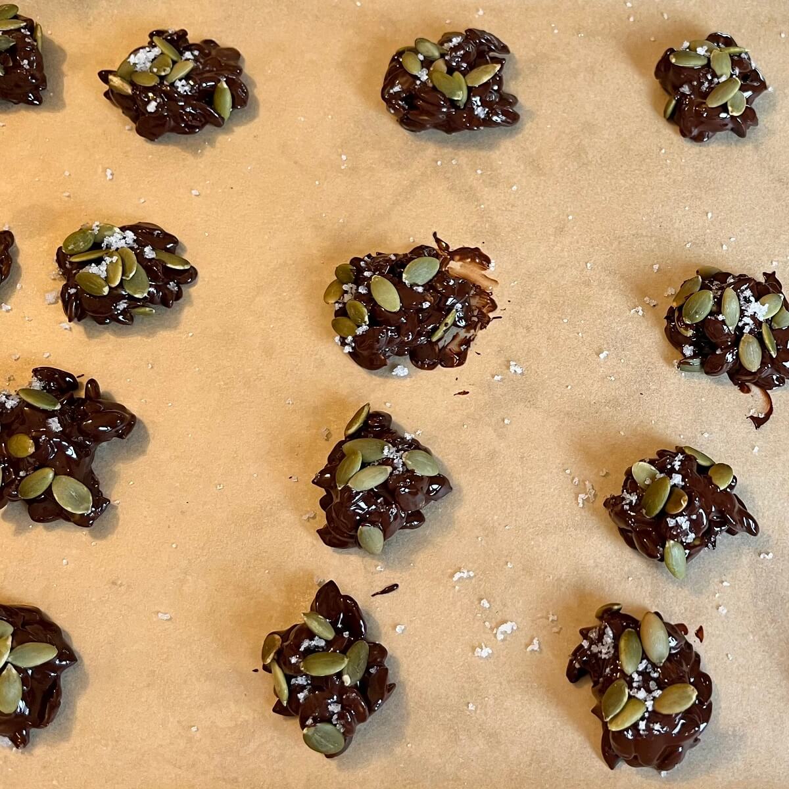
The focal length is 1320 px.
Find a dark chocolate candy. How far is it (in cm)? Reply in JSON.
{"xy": [332, 688], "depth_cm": 31.3}
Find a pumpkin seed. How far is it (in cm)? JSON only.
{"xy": [654, 638], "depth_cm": 31.3}
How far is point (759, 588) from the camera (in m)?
0.326
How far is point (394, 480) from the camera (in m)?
0.323
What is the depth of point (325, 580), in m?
0.327
